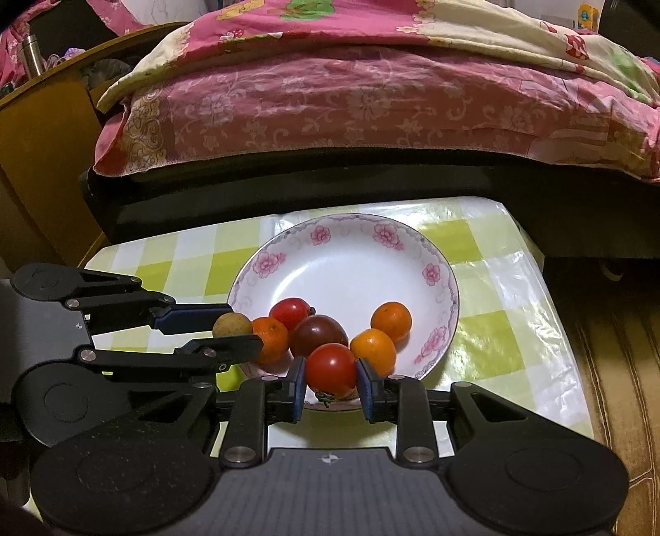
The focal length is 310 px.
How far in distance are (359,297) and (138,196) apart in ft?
1.08

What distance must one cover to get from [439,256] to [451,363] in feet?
0.28

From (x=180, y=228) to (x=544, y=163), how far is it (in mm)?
470

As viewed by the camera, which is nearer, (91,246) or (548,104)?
(548,104)

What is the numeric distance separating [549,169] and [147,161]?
0.49 metres

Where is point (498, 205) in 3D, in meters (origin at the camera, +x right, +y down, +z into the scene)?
(0.185, -0.097, 0.302)

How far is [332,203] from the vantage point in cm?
34.2

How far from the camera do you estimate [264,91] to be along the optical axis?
0.26 m

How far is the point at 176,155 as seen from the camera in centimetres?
30.9

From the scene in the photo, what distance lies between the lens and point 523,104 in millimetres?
233

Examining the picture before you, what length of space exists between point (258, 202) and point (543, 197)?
354mm

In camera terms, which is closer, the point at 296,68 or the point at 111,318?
the point at 111,318

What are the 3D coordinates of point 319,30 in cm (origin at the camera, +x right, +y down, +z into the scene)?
(-1.7, -27.5, 23.4)

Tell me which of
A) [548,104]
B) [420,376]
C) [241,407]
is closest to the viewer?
[241,407]

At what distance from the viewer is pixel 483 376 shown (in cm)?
20.6

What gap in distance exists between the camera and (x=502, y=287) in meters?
0.25

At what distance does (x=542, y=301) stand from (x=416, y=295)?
0.394 ft

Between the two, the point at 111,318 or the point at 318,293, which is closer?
the point at 111,318

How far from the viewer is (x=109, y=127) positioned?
29.6 centimetres

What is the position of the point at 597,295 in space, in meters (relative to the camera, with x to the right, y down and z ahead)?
(0.619, 0.009, 0.521)

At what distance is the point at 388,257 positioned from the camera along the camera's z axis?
27.3 cm

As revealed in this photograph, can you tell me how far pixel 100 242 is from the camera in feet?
2.17

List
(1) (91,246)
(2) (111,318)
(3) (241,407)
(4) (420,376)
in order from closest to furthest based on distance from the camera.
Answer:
1. (3) (241,407)
2. (2) (111,318)
3. (4) (420,376)
4. (1) (91,246)
